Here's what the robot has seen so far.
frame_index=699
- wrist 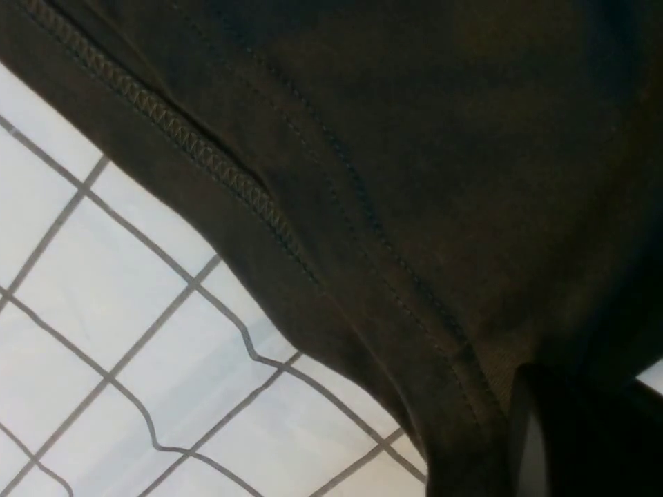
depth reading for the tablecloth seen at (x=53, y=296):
0.186 meters
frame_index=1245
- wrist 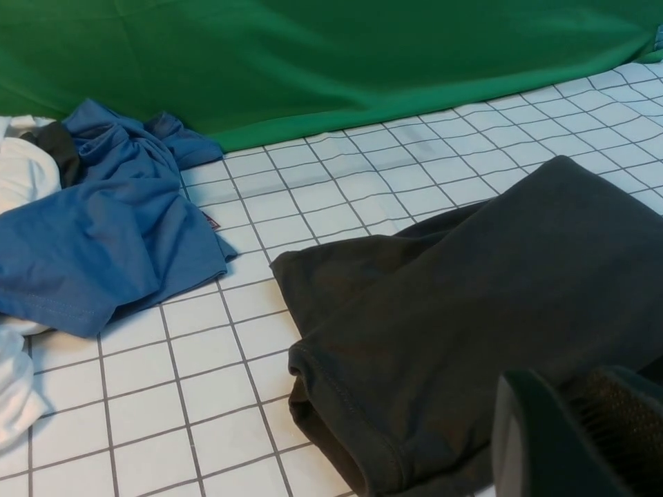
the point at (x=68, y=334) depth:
0.465 meters
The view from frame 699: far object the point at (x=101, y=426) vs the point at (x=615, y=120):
the point at (x=101, y=426)
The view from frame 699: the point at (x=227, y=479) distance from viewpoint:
0.203 meters
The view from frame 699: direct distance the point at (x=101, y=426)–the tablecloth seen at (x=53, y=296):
0.048 meters
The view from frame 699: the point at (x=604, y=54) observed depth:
0.131 meters
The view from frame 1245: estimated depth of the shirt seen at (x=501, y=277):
0.434 meters
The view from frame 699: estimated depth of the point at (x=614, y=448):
0.089 meters
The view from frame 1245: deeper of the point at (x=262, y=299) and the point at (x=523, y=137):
the point at (x=523, y=137)
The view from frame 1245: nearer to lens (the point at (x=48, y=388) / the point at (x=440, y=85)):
the point at (x=48, y=388)
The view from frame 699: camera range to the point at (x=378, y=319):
0.158 meters
